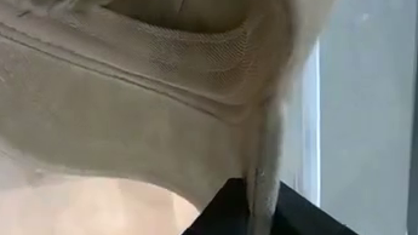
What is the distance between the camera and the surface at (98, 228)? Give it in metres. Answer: 0.323 meters
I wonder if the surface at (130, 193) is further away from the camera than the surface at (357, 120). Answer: no
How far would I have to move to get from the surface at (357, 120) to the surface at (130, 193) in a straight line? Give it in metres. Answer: 1.113 meters
